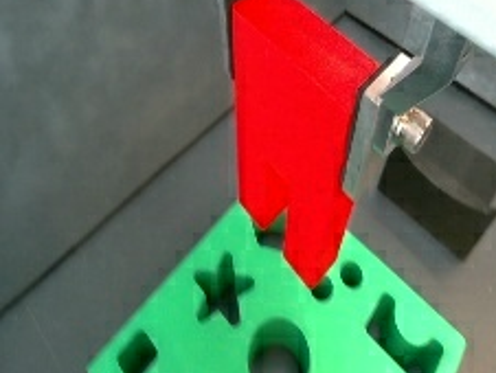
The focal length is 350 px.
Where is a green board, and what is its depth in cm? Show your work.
Pixel: (376, 367)
Edge pixels: (119, 332), (457, 332)
Size in pixels = 457 - 119 = 338 px
Actual size ≈ 29.6 cm
Depth = focal length × actual size / size in pixels = 350 × 29.6 / 338 = 30.7 cm
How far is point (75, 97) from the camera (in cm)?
37.7
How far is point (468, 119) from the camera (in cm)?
51.6
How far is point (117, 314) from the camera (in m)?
0.348
